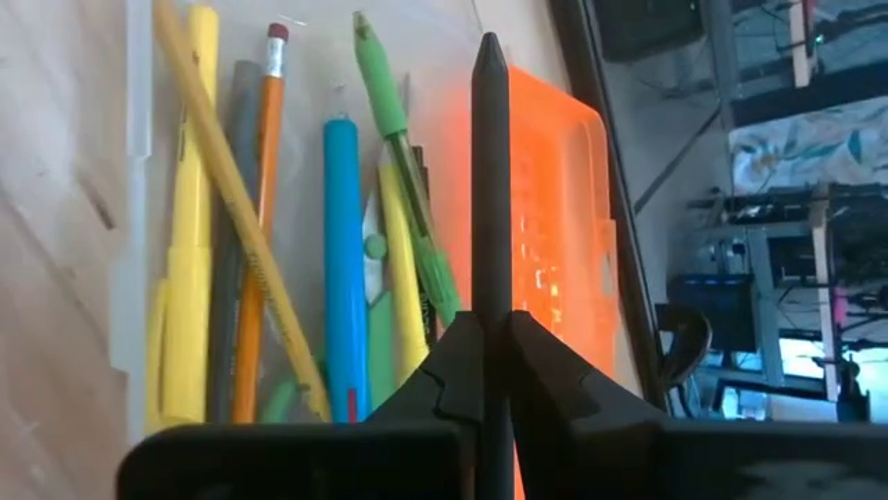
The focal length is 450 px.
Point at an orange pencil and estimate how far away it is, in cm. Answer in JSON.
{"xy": [272, 82], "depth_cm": 15.1}
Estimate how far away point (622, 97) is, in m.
2.555
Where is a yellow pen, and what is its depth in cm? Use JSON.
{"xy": [186, 325], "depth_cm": 12.7}
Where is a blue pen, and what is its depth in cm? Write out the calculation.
Position in the image: (343, 214)
Opposite edges: (324, 270), (362, 269)
Size in pixels = √((362 − 324)² + (270 − 269)²) = 38 px
Physical size ≈ 1.3 cm
Depth = focal length × physical size / size in pixels = 450 × 1.3 / 38 = 15.4 cm
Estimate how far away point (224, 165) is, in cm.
13.1
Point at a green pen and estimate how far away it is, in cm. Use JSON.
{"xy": [436, 275], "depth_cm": 18.6}
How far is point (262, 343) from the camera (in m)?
0.146
